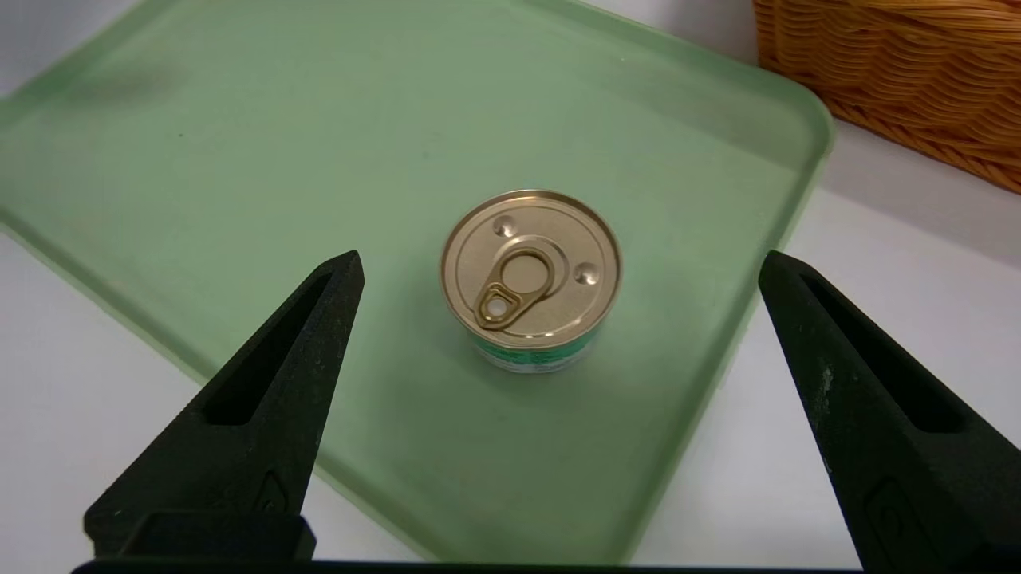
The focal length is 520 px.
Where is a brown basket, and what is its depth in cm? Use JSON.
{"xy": [909, 62], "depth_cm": 20.5}
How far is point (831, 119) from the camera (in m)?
0.24
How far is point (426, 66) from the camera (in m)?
0.29
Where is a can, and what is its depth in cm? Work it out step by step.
Location: (530, 264)
Edges: (486, 358), (568, 196)
Apparent size = sqrt((568 - 486)^2 + (358 - 196)^2) = 182 px
True size: about 6.9 cm
Distance from the camera = focal length * true size / apparent size = 520 * 6.9 / 182 = 19.7 cm
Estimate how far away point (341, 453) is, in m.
0.20
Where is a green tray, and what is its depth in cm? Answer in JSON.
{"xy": [264, 134], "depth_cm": 27.0}
